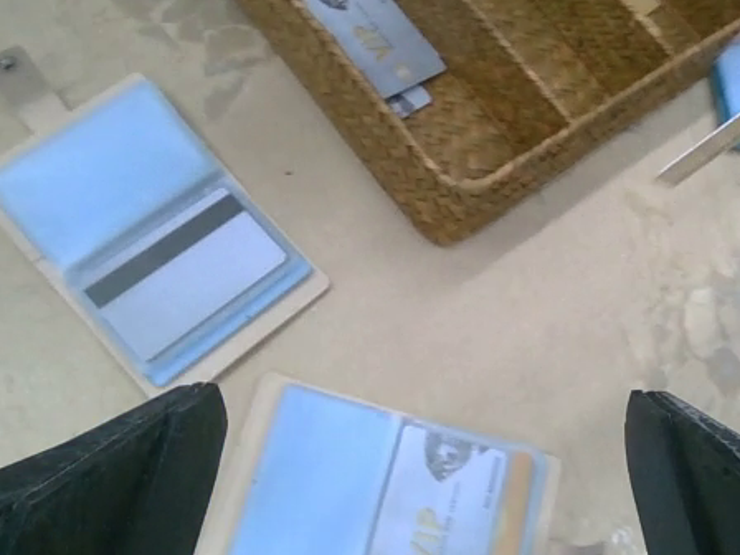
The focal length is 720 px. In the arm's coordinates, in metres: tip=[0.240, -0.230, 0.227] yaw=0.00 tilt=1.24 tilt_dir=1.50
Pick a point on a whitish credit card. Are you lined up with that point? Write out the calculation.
Whitish credit card: pixel (431, 536)
Where the gripper would land if lowered straight down: (350, 499)
Gap right in the image ≈ 0.040 m
Gap up in the image ≈ -0.016 m
Image right, in the arm's axes = (cos(yaw), sin(yaw)) = (cos(0.00), sin(0.00)) = (1.000, 0.000)
Image up, in the arm's axes = (-sin(yaw), cos(yaw)) = (0.000, 1.000)
Move = gap right × image right + gap up × image up = 0.040 × (1.000, 0.000) + (-0.016) × (0.000, 1.000) = (0.040, -0.016) m
Target = tip + move = (0.240, -0.230) + (0.040, -0.016) = (0.280, -0.246) m
Length of the move = √(0.040² + (-0.016)²) = 0.043 m
Lined up (within 0.02 m)? 0.043 ≥ 0.02, so no
